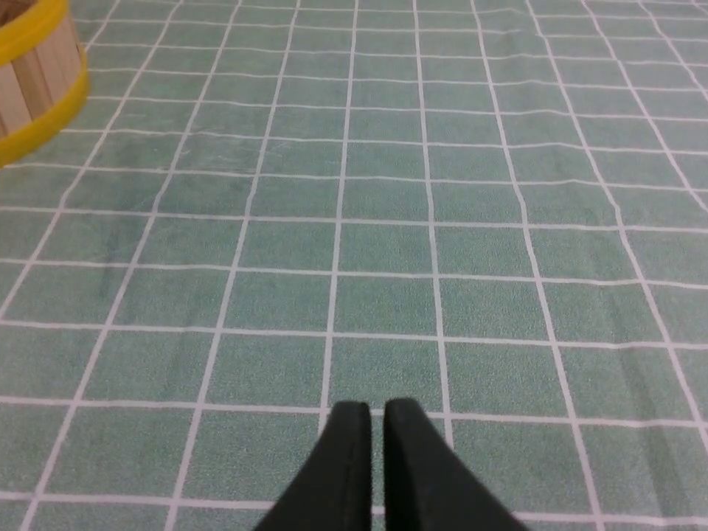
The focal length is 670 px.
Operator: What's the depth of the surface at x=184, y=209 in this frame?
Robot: 35.5 centimeters
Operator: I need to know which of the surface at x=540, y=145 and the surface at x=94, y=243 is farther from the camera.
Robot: The surface at x=540, y=145
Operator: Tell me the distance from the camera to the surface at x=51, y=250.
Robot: 32.9 centimeters
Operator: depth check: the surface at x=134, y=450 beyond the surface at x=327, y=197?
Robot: No
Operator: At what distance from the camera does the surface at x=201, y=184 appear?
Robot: 37.2 centimeters
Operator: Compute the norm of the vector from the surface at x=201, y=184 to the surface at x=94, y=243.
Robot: 6.8 centimeters
